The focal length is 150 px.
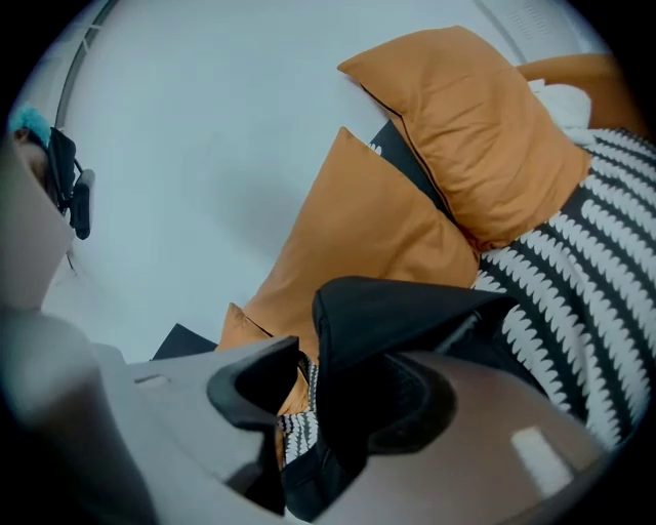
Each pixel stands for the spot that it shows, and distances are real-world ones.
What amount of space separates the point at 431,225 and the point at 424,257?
6.0 cm

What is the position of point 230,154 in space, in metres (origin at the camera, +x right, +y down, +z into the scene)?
(-0.281, -0.303, 0.345)

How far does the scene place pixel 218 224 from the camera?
44.9 cm

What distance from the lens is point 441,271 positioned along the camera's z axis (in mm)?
234

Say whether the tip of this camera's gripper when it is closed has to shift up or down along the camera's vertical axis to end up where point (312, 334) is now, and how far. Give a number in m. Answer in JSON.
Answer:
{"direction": "down", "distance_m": 0.115}

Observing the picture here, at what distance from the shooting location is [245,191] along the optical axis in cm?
40.3

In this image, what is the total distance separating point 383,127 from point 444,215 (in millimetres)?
258

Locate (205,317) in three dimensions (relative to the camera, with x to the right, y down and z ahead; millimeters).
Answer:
(-676, 312, 689)

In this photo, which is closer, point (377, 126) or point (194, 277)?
point (377, 126)

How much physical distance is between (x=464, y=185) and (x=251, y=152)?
50.2 cm

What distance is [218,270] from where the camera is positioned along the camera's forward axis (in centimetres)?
54.0

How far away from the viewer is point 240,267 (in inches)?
21.00

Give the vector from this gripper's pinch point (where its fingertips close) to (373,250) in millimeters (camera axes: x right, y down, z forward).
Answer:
(80, -69, 140)

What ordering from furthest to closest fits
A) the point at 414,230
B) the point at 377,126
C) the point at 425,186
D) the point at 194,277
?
the point at 194,277, the point at 377,126, the point at 425,186, the point at 414,230

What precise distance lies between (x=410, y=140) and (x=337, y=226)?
0.237 m

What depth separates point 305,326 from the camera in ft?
1.064

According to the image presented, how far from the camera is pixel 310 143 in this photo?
1.123 feet

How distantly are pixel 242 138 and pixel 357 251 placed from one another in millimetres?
434

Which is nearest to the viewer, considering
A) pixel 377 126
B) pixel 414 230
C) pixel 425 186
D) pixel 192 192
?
pixel 414 230

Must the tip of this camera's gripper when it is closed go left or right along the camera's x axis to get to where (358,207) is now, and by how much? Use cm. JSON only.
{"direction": "right", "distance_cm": 5.5}

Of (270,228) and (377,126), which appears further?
(270,228)

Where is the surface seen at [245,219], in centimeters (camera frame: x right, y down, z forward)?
(-26.3, -12.9, 44.7)

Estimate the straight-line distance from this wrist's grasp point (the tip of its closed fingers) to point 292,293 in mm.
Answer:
206

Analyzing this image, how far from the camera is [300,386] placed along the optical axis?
0.455m

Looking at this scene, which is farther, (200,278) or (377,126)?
(200,278)

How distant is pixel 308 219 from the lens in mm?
276

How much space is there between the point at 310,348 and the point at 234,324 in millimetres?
363
